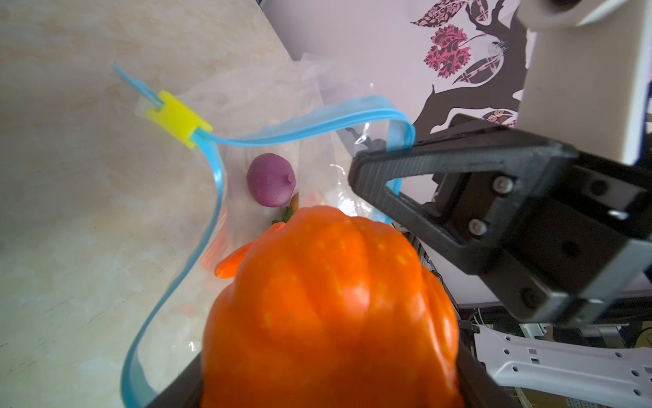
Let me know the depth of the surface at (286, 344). ~0.049 m
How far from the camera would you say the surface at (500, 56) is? ~0.425 m
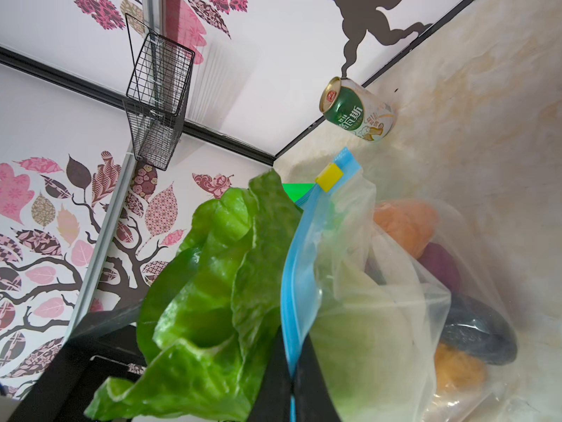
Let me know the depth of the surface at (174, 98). ~0.673 m
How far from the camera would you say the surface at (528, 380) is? ~0.186 m
